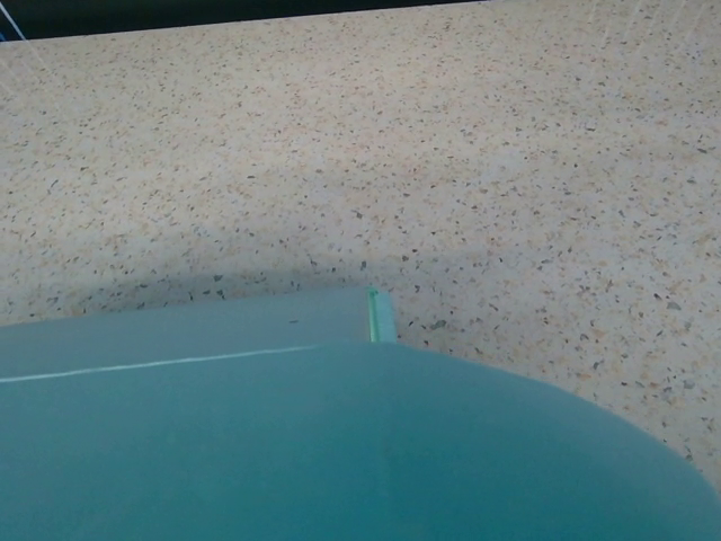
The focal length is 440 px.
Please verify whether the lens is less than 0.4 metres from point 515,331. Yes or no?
yes
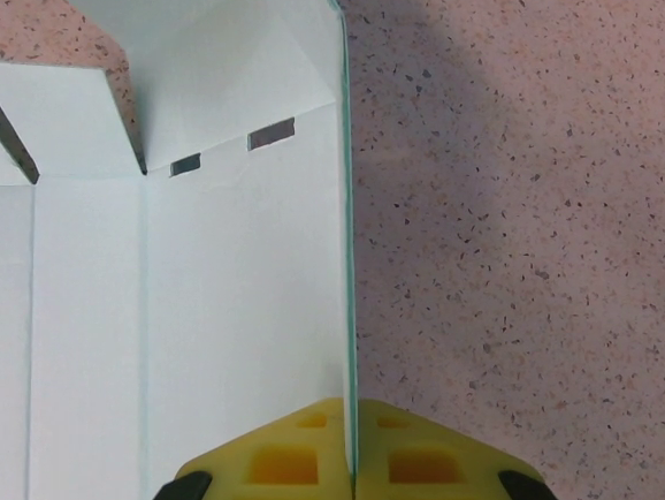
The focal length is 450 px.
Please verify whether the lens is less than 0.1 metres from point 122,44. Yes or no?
no
